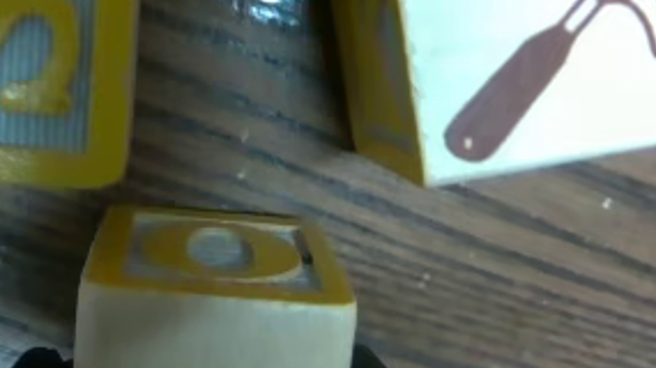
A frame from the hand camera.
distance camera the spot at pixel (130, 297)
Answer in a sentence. The range from the camera to the spot at pixel (130, 297) is 7.8 cm.
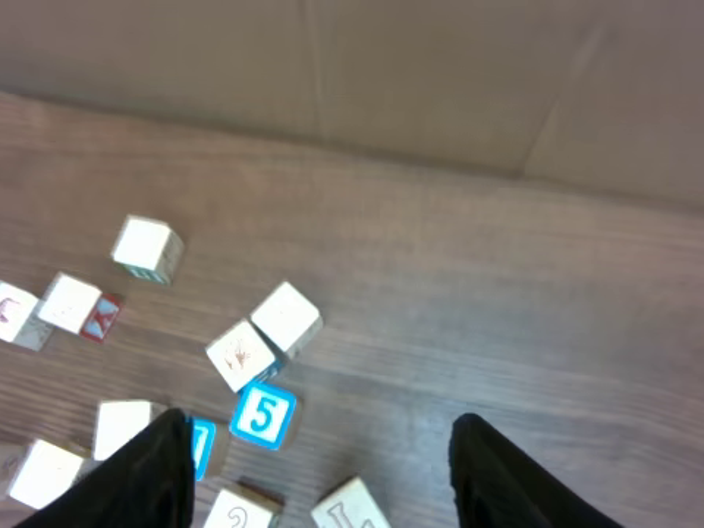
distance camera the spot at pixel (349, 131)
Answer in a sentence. The range from the camera to the spot at pixel (349, 131) is 35.1 cm.
